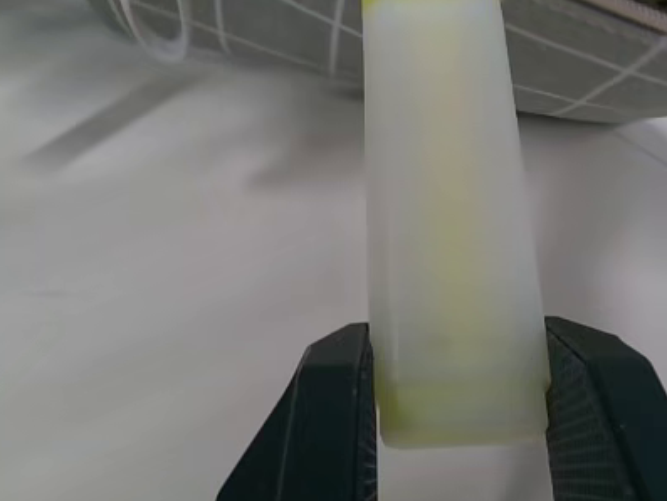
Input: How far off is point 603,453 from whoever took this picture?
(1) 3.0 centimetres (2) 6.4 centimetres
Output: (2)
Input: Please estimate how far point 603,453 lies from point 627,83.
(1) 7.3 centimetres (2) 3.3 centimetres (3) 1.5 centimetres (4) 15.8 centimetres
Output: (4)
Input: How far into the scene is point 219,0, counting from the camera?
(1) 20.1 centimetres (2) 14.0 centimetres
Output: (1)
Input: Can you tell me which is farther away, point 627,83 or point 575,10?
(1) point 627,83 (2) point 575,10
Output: (1)
